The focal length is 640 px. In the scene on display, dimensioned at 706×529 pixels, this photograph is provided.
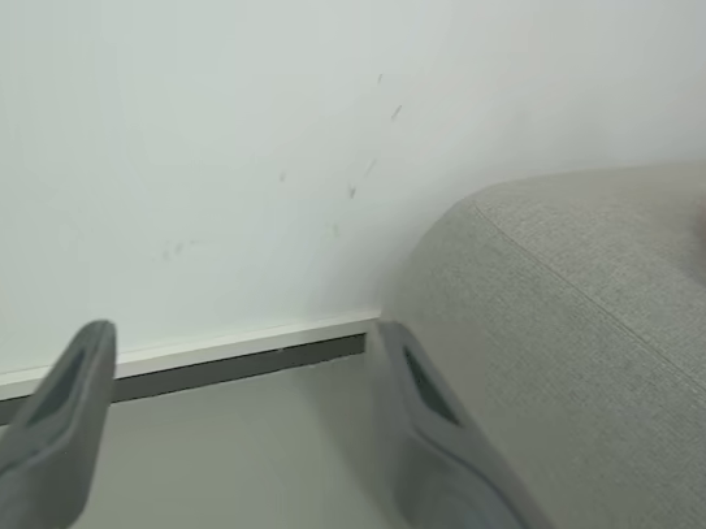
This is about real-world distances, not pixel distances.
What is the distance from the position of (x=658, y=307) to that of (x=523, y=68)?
0.35m

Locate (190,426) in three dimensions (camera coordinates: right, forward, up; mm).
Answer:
(-184, 689, -187)

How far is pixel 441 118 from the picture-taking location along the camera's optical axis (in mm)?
714

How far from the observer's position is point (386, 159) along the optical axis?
0.70m

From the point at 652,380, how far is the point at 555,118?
431 millimetres

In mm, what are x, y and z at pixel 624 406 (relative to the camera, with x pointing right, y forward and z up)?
(186, 463, -99)

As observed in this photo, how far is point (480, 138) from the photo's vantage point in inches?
30.00

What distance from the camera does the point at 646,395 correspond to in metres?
0.46

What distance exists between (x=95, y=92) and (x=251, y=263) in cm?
25.6

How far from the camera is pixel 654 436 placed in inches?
17.59

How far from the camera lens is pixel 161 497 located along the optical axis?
1.990 feet

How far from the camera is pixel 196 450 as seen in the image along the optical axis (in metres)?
0.67

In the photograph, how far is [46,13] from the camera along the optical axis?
44.3 cm

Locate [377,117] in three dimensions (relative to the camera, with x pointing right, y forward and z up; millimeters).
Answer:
(23, 665, 148)

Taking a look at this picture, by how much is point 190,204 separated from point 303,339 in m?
0.25

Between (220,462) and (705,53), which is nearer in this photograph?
(220,462)

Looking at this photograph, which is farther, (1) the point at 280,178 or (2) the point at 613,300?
(1) the point at 280,178

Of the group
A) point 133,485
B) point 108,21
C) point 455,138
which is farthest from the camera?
point 455,138

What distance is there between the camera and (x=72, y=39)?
0.46 meters

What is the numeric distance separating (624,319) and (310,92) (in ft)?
1.09

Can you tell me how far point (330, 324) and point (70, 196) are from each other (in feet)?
1.24

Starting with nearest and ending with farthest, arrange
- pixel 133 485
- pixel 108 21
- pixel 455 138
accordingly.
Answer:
pixel 108 21
pixel 133 485
pixel 455 138

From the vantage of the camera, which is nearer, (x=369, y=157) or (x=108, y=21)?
(x=108, y=21)
